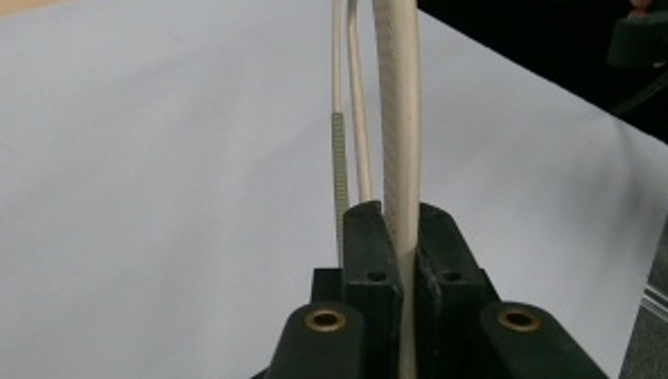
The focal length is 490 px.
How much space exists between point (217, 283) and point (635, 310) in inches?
10.77

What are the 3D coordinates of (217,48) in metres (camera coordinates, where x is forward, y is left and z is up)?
(0.419, 0.097, 0.118)

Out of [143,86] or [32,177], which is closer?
[32,177]

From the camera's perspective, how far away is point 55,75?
353 mm

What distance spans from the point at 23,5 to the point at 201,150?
0.24m

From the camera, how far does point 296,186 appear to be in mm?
331

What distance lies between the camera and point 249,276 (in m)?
0.28

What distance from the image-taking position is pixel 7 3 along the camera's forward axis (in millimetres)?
428

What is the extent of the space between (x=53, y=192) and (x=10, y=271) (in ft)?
0.18

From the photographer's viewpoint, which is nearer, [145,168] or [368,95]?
[145,168]

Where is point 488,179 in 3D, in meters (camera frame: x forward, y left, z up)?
(0.382, -0.121, 0.008)

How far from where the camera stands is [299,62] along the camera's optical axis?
434 mm

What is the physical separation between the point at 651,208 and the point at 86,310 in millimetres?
423

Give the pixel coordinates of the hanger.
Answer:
(402,113)

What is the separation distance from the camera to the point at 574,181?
405 millimetres

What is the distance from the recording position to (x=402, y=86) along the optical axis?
0.276ft

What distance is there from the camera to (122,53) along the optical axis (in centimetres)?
38.7

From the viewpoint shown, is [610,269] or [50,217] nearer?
[50,217]
